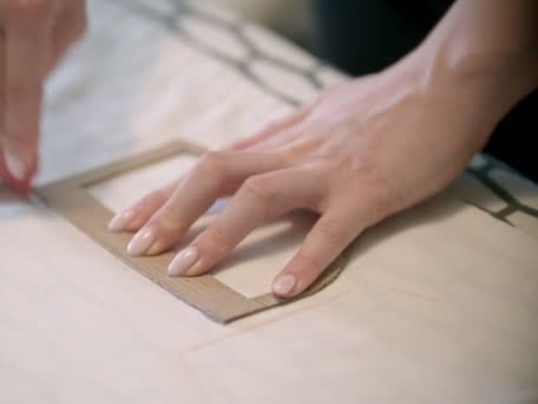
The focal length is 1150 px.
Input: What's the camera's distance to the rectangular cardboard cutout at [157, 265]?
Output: 43.6 centimeters
